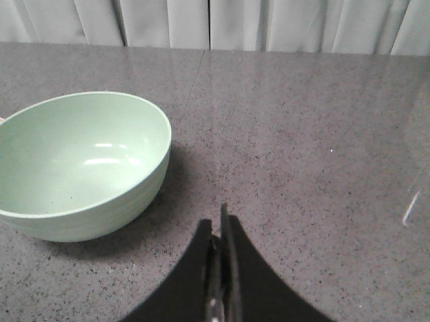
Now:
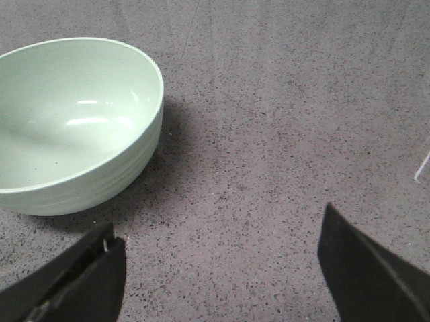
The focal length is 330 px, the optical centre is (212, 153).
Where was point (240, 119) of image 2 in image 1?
[236, 162]
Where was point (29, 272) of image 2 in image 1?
[43, 293]
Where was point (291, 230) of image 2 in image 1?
[281, 259]
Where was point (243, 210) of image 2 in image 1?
hidden
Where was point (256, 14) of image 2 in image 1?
[251, 73]
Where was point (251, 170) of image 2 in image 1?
[246, 206]
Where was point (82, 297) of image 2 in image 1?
on the gripper
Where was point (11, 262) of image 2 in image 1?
[27, 285]
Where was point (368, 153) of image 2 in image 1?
[349, 193]
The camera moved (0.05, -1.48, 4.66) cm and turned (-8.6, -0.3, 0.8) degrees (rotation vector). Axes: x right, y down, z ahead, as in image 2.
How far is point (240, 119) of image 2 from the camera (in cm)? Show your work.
In image 1: (236, 162)
Lens distortion: small
Corrected for the turn = (236, 162) rotated by (8.6, 0.3, -0.8) degrees = (238, 112)
Shift in y = 112 - 119 = -7 px, too small to triangulate
Depth by eye: about 39.9 cm
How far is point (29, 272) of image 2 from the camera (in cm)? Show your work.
In image 1: (43, 293)
Lens distortion: small
Corrected for the turn = (43, 293) rotated by (8.6, 0.3, -0.8) degrees = (55, 240)
Shift in y = 240 - 272 = -32 px
Pixels from centre = 240 - 153 = 87 px
Depth = (focal length * move down - pixels from centre * move ahead) / shift = (330 * (-1.48) - 87 * 4.66) / (-32) = (-488.4 - 405.42) / (-32) = -893.82 / (-32) = 27.9 cm
